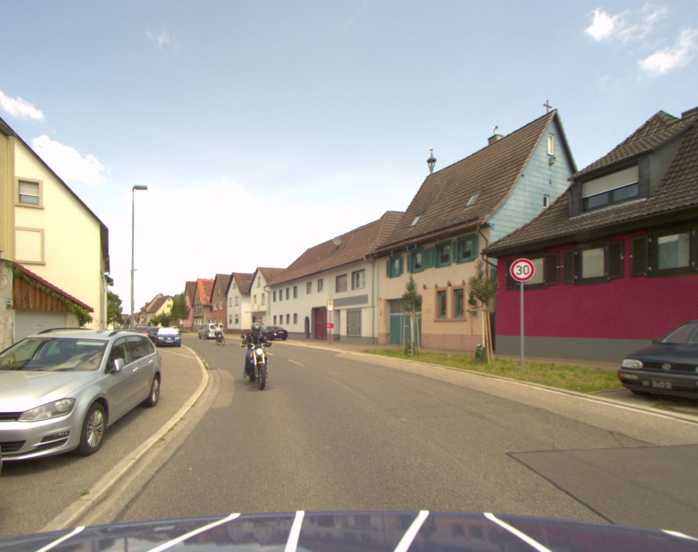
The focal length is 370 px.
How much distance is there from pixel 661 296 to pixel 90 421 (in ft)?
48.4

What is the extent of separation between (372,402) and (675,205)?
10.6 metres

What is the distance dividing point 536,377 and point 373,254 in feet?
50.8

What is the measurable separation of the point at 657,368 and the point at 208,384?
395 inches

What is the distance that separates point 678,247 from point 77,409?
50.0 feet

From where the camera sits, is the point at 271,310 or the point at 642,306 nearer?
the point at 642,306

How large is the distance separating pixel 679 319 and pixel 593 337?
7.49 ft

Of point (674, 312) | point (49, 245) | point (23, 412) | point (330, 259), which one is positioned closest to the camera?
point (23, 412)

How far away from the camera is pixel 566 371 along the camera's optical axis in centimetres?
1140

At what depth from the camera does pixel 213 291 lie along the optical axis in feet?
215

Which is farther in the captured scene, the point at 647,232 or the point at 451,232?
the point at 451,232

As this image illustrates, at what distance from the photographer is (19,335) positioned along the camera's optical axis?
33.6ft

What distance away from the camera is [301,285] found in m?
36.2

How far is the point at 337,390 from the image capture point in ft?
29.3

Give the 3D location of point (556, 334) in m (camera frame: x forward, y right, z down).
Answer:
(14.61, 7.57, 2.27)

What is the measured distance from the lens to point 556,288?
1490 cm

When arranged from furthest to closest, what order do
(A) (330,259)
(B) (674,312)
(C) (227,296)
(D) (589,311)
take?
(C) (227,296) > (A) (330,259) > (D) (589,311) > (B) (674,312)

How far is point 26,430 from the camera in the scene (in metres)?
3.18

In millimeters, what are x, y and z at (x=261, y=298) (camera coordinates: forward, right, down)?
(46121, -11514, 2877)

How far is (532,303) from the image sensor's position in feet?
51.2

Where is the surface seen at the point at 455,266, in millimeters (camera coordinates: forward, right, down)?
(19662, 5197, -357)

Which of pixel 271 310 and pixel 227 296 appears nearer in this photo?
pixel 271 310

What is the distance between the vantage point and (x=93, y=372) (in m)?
5.23
